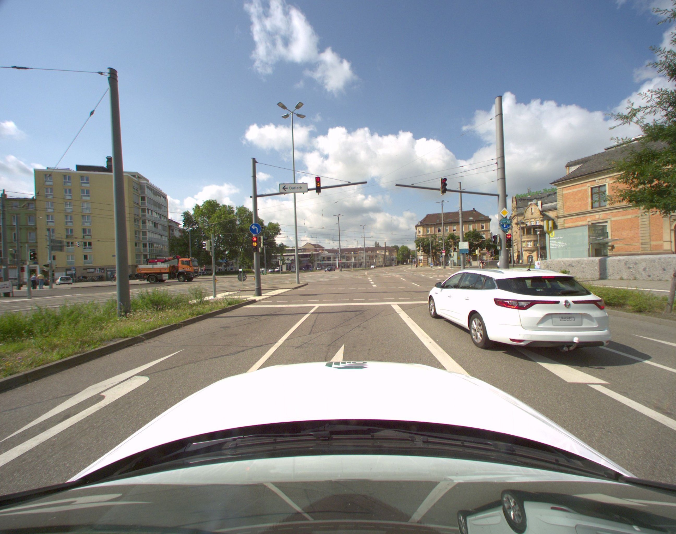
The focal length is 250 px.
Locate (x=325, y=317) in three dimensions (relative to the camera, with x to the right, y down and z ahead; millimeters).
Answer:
(-511, 1540, 7598)

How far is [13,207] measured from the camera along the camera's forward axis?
50.1 meters

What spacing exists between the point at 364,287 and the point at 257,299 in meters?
8.12

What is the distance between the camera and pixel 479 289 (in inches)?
194

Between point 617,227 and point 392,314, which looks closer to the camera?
point 392,314

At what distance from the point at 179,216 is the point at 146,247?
10.9 meters

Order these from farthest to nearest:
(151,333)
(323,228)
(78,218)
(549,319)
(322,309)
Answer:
(78,218)
(323,228)
(322,309)
(151,333)
(549,319)

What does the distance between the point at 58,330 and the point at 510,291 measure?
370 inches

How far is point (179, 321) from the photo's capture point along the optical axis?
6564 millimetres

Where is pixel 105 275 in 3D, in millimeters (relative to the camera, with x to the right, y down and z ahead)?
(-50295, 2107, 53687)

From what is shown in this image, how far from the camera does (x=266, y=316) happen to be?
304 inches

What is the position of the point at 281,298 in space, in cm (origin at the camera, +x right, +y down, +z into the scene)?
(-299, 160, 1236)

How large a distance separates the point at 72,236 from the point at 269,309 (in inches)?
2708

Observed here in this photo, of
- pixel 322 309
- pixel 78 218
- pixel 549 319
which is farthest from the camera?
pixel 78 218

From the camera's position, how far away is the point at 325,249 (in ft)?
208

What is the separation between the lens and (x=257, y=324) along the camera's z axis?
677cm

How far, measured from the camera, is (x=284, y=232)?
110 feet

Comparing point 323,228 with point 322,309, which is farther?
point 323,228

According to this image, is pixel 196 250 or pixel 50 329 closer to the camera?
pixel 50 329

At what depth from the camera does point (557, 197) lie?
3212 cm

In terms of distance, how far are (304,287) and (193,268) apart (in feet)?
87.2

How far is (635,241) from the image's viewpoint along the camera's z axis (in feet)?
86.5

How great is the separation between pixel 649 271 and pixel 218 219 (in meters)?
68.2
